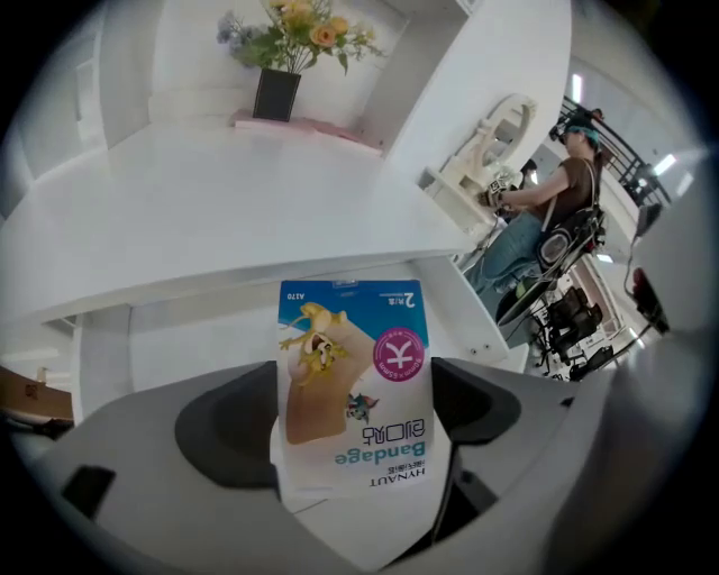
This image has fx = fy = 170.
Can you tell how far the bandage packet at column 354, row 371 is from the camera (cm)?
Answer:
8.6 centimetres
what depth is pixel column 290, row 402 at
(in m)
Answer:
0.078 metres
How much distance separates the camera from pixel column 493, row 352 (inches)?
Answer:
10.5 inches
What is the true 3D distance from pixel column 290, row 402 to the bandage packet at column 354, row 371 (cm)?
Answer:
4.0 centimetres
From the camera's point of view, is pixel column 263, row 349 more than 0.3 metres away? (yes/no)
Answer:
no
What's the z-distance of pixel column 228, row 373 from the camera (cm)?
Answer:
6.3 centimetres
